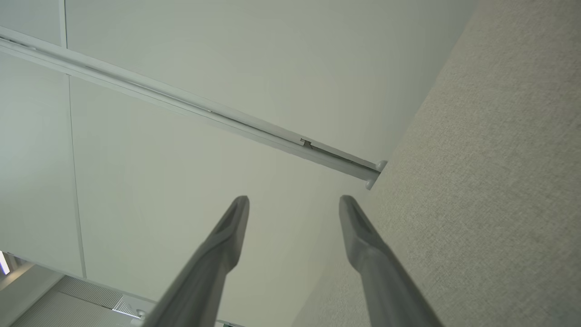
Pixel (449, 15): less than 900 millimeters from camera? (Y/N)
Y.
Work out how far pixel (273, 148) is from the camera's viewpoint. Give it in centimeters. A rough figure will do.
72 centimeters.
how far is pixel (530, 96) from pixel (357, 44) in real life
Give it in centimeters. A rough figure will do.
49 centimeters.
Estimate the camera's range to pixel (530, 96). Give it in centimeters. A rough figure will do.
17 centimeters.
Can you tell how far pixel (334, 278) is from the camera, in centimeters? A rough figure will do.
43 centimeters.
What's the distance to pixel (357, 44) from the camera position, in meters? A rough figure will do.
0.58 meters.
